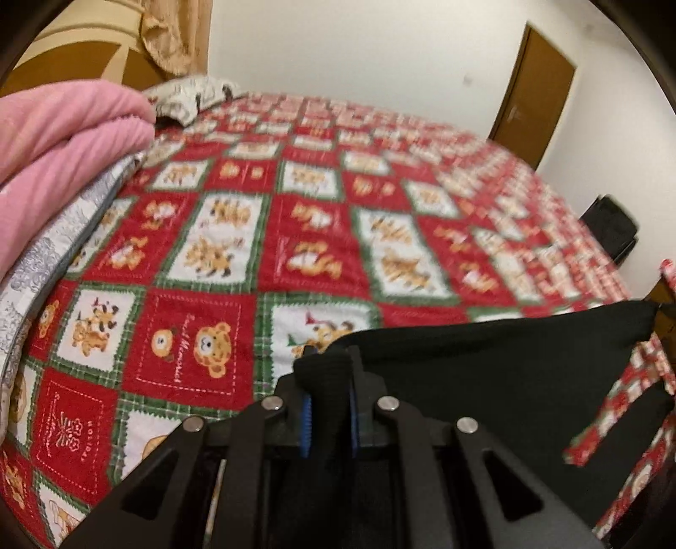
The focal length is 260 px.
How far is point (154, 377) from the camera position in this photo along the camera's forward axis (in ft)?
0.449

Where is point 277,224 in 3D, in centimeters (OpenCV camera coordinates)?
(-5.6, -6.8, 26.6)

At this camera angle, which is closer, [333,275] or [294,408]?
[294,408]

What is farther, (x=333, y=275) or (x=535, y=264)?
(x=535, y=264)

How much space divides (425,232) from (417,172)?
0.675ft

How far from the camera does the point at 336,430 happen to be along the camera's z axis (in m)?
0.096

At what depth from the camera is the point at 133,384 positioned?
5.07 inches

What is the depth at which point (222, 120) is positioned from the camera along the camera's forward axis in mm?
515

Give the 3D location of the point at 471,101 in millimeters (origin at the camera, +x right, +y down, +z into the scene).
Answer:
(1265, -1673, 1605)

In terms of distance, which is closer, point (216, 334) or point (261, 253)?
point (216, 334)

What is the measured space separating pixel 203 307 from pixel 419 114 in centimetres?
231.0

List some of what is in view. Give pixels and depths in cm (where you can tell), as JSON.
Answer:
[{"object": "patterned bedspread", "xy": [237, 237], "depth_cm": 24.2}, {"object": "black pants", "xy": [486, 359]}]

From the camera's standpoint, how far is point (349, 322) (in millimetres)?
197

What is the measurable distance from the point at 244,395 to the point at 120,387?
0.093 metres

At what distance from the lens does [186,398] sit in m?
0.135

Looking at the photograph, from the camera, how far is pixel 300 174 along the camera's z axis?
1.139ft

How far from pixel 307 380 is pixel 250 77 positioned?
6.846ft

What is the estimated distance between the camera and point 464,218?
1.189 ft
